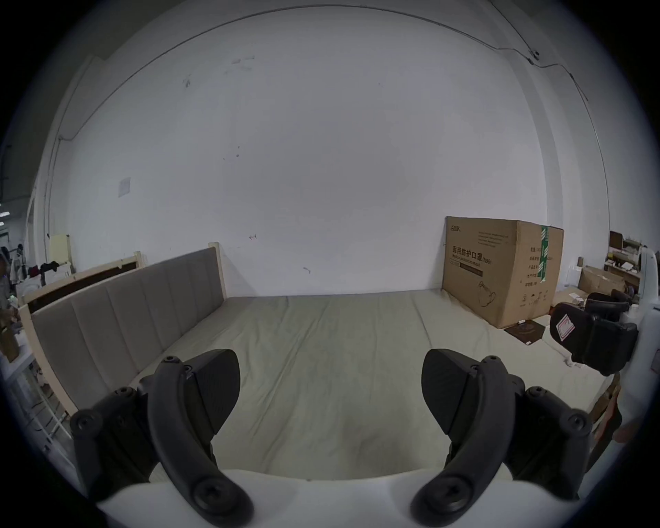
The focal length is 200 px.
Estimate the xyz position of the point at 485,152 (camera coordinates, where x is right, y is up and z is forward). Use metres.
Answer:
(1.146, 0.833, 0.980)

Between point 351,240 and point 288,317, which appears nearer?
point 288,317

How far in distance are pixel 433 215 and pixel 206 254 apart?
4.702 ft

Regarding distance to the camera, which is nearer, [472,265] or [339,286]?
[472,265]

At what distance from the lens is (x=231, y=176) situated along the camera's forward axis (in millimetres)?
1071

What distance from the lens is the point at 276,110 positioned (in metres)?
0.97

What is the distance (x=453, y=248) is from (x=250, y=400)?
128.8 cm

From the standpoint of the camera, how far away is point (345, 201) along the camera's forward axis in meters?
1.12

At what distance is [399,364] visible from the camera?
0.56 meters

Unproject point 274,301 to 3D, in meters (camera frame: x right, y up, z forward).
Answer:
(-0.336, -0.220, 1.136)

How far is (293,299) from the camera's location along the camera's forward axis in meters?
1.15

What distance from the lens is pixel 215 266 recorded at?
1101 mm

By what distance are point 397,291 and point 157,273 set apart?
1320 millimetres

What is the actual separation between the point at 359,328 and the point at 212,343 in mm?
635

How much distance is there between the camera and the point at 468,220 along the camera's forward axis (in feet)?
2.97

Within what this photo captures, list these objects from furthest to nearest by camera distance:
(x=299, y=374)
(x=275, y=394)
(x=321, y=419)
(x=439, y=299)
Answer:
(x=439, y=299), (x=299, y=374), (x=275, y=394), (x=321, y=419)

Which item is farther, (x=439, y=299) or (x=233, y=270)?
(x=233, y=270)

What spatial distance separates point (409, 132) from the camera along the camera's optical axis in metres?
1.00

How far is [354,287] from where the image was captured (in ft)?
4.04

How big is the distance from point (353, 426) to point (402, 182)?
121.7 centimetres

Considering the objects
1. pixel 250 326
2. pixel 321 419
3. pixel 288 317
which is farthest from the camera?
pixel 288 317

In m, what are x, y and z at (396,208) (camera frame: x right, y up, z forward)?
(0.404, 0.344, 1.125)

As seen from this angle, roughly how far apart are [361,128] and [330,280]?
0.98 metres
